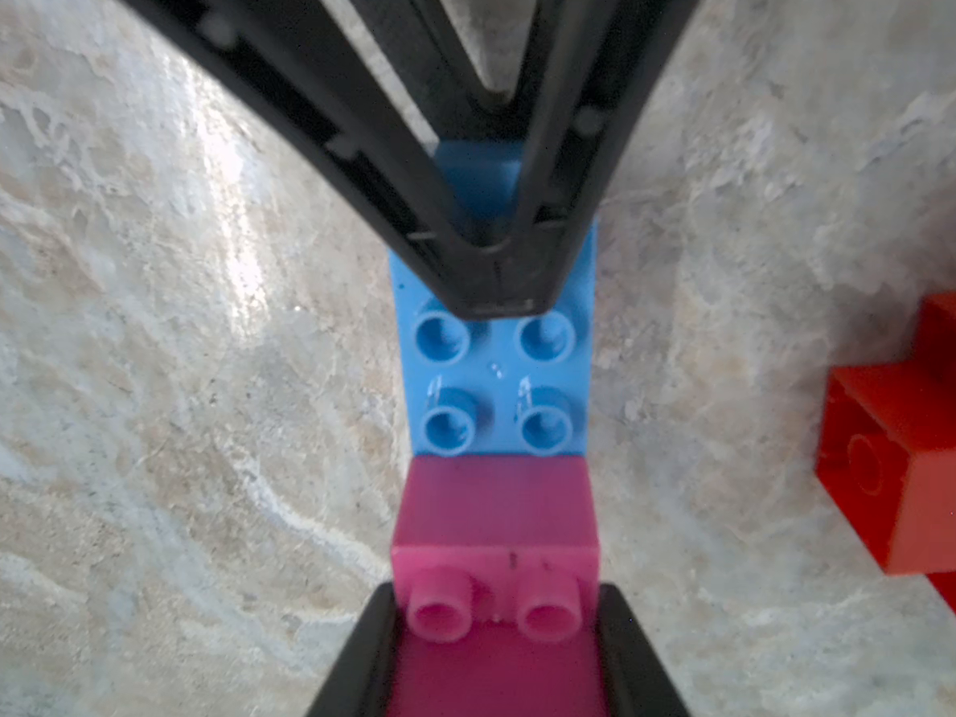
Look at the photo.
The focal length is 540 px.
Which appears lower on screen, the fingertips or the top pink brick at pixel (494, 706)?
the top pink brick at pixel (494, 706)

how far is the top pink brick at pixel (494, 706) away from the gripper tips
approximately 0.019 m

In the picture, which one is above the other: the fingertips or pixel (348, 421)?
pixel (348, 421)

